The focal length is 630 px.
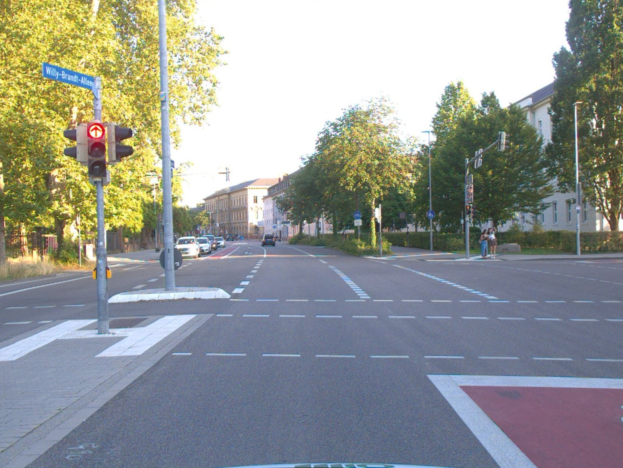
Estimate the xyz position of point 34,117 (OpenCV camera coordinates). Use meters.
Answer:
(-12.81, -5.12, 28.98)

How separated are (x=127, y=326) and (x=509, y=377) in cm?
666

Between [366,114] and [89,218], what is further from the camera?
[366,114]

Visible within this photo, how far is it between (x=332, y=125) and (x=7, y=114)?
2922cm

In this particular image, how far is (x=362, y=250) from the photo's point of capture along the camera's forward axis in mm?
44122

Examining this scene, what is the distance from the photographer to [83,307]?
14.6 meters

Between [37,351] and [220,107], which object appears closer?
[37,351]

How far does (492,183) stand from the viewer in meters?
44.3

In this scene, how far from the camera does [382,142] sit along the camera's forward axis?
135ft

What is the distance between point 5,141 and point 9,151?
2.41 metres

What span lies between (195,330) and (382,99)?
35.7 m

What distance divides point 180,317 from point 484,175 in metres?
36.8

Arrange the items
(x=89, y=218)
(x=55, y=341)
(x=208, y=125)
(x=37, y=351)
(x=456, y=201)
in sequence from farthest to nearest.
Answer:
1. (x=456, y=201)
2. (x=208, y=125)
3. (x=89, y=218)
4. (x=55, y=341)
5. (x=37, y=351)

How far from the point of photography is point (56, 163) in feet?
97.1

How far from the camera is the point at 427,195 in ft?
177

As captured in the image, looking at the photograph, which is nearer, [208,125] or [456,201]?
[208,125]

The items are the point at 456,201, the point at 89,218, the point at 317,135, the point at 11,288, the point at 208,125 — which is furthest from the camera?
the point at 317,135

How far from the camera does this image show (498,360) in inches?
308

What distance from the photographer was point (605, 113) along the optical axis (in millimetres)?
39304

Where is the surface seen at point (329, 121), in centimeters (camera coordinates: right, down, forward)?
(148, -865, 5087)

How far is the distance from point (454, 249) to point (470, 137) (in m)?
7.96

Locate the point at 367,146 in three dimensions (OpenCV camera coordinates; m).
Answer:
(3.69, -5.43, 41.17)

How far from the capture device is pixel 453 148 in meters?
49.0
